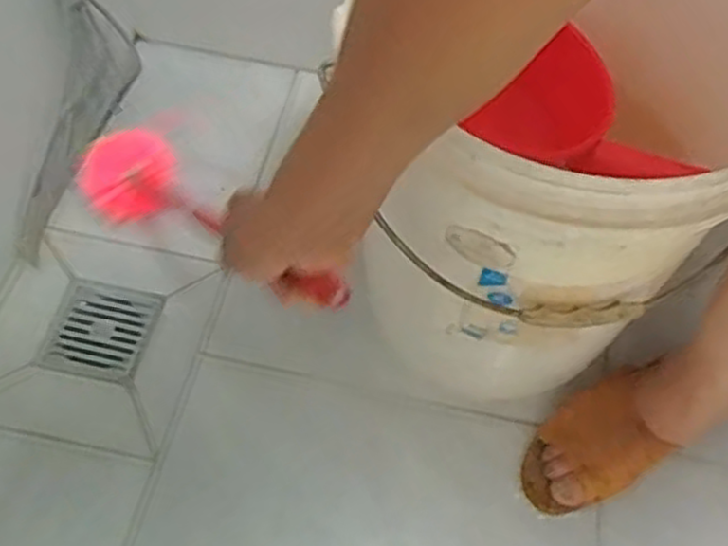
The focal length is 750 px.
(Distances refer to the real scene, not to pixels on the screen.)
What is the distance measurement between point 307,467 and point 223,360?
13.3 cm

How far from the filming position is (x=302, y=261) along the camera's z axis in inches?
16.73

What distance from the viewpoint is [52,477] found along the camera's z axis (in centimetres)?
66.4

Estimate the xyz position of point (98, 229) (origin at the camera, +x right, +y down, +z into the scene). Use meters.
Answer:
(-0.287, -0.047, 0.806)

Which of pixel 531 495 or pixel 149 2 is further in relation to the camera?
pixel 149 2

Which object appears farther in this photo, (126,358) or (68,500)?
(126,358)

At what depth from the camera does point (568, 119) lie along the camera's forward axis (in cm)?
54.5

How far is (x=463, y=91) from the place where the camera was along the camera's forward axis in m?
0.317

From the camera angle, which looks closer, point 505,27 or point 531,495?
point 505,27

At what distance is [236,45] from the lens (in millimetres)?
1023

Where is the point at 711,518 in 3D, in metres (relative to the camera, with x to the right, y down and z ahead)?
(0.307, 0.217, 0.659)

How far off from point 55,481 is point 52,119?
362 mm

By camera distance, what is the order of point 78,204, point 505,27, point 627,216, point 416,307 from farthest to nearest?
1. point 78,204
2. point 416,307
3. point 627,216
4. point 505,27

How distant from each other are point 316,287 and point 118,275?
1.344 ft

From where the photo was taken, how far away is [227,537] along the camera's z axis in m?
0.658

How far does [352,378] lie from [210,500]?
17.4 centimetres

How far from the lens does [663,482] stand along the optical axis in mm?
663

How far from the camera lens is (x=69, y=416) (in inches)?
27.46

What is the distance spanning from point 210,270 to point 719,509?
0.540 meters

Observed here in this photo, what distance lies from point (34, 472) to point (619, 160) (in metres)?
0.557

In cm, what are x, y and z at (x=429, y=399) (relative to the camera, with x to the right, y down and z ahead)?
(6.4, 12.3, 72.5)

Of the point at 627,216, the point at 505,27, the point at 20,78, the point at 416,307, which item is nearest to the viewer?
the point at 505,27

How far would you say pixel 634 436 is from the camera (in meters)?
0.654
